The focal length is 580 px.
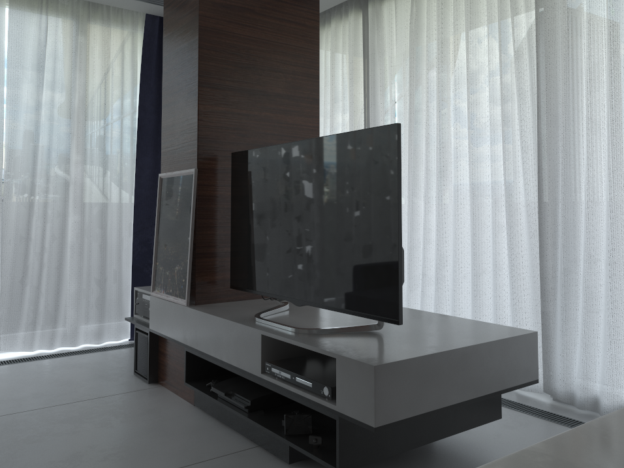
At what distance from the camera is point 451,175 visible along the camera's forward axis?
3564 mm

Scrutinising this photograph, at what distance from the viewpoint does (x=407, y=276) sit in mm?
3814

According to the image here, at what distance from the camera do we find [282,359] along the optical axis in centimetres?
238

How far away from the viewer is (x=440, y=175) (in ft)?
11.7

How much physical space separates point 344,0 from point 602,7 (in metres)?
1.93

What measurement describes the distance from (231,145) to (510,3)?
1.74 m

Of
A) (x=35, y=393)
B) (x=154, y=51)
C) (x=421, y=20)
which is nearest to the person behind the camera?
(x=35, y=393)

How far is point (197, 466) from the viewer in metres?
2.32

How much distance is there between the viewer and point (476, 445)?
2.51 meters

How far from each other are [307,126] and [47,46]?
216 cm

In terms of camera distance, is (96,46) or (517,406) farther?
(96,46)

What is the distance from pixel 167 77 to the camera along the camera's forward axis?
3.30m

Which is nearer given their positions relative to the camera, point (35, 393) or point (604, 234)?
point (604, 234)

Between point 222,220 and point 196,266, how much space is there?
0.28 m

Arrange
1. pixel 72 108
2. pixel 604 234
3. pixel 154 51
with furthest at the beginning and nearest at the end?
1. pixel 154 51
2. pixel 72 108
3. pixel 604 234

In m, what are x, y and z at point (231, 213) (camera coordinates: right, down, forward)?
(-0.42, -0.11, 3.00)

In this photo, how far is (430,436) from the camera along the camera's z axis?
7.32ft

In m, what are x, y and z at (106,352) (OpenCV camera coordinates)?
(-1.45, 0.83, 4.18)

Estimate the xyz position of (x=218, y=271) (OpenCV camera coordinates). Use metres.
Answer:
(-0.49, 0.20, 3.08)

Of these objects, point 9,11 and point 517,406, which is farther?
point 9,11

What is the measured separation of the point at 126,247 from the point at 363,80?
2.22m

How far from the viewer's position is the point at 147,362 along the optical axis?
3.41 meters

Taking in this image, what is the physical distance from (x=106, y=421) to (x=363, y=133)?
1831 millimetres
